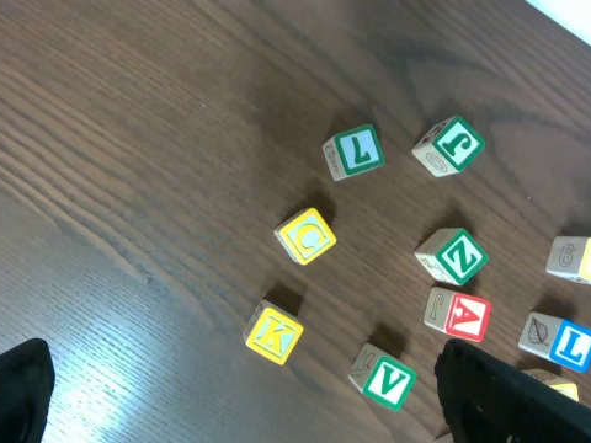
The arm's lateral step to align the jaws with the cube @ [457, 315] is 15.1 cm right.
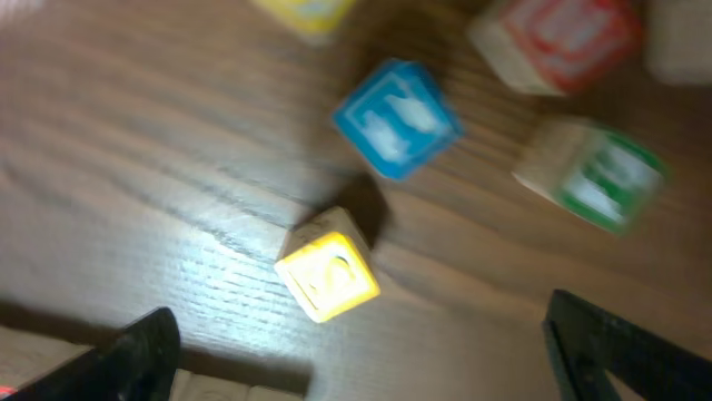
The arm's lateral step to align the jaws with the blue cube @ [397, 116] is 1.5 cm right.
